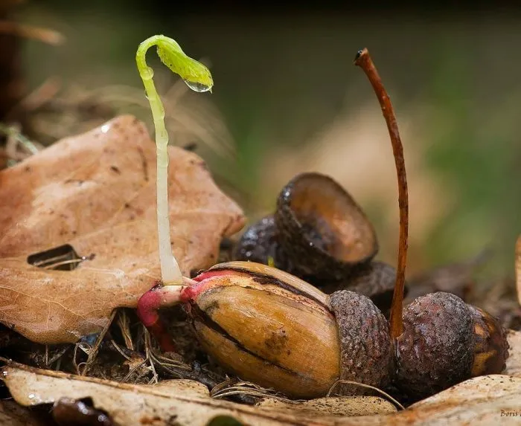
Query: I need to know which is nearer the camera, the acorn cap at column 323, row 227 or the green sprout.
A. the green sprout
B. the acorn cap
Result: A
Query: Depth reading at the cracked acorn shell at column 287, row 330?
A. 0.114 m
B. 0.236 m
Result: A
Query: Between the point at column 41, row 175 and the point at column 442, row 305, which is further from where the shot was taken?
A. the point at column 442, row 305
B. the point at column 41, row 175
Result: B
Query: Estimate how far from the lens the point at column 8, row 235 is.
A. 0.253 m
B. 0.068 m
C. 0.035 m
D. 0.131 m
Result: D
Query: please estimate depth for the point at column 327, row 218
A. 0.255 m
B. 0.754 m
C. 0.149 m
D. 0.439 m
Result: C
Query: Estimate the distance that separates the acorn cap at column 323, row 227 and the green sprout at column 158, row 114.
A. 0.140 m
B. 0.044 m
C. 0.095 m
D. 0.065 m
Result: B
